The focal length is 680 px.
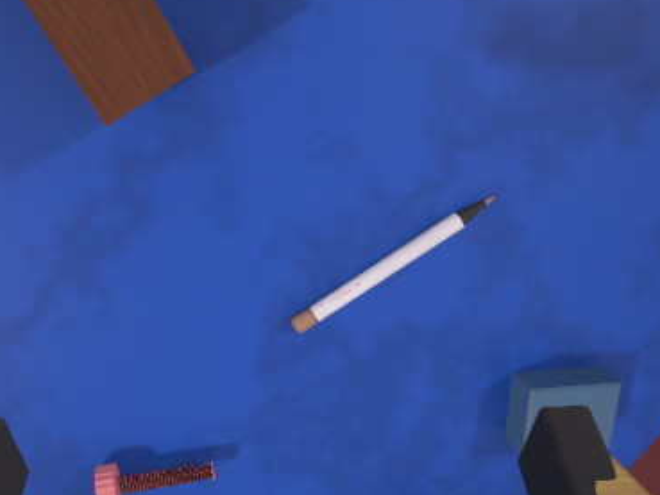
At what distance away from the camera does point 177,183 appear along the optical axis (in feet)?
0.83

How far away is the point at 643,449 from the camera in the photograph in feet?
1.08

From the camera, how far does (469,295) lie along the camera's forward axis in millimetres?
290

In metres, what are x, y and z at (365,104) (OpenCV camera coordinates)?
(0.012, -0.052, 0.261)

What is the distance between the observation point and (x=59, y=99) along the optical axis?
237mm

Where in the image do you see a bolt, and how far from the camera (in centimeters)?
(120, 485), 26.5 centimeters

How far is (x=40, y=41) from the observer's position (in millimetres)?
231

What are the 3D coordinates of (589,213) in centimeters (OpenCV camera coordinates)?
(10.6, -1.3, 29.2)

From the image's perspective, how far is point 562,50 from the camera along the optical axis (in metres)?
0.27

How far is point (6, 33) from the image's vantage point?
0.23 metres

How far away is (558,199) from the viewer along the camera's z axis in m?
0.29

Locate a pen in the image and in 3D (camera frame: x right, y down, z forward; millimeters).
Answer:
(385,267), at (21, 8, 271)
